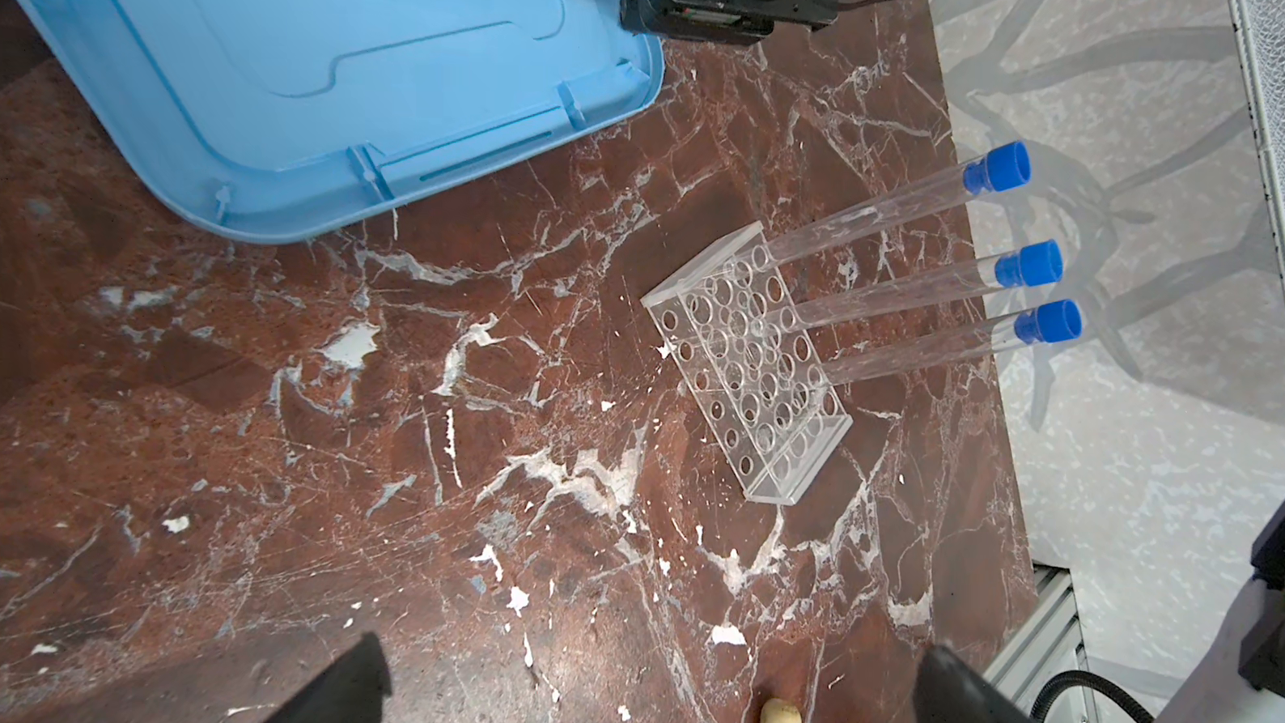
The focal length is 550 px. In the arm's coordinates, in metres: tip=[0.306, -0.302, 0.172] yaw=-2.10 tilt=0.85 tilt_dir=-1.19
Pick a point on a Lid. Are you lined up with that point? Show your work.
Lid: pixel (318, 51)
Going straight down, the gripper lands at: (413, 559)
Offset right in the image ≈ -0.051 m
Offset up in the image ≈ 0.188 m
Image right, in the arm's axes = (cos(yaw), sin(yaw)) = (cos(-2.10), sin(-2.10)) = (-0.505, -0.863)
Image up, in the arm's axes = (-sin(yaw), cos(yaw)) = (0.863, -0.505)
Move = offset right × image right + offset up × image up = -0.051 × (-0.505, -0.863) + 0.188 × (0.863, -0.505) = (0.188, -0.051) m
Goal = tip + move = (0.306, -0.302) + (0.188, -0.051) = (0.494, -0.353) m
Distance to move = √(0.188² + (-0.051)²) = 0.195 m
Lined up (within 0.02 m)? 0.195 ≥ 0.02, so no
